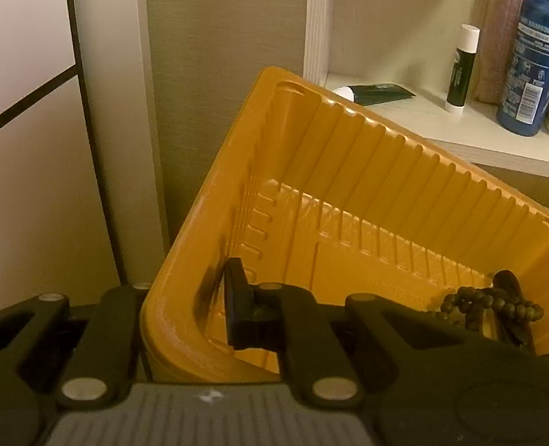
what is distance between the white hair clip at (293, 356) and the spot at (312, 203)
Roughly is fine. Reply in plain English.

I'd need a view that shows the white hair clip, and this one doesn't.

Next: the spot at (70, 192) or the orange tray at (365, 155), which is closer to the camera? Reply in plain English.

Looks like the orange tray at (365, 155).

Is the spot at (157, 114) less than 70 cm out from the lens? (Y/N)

Y

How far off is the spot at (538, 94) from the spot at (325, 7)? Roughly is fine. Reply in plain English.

Approximately 18 cm.

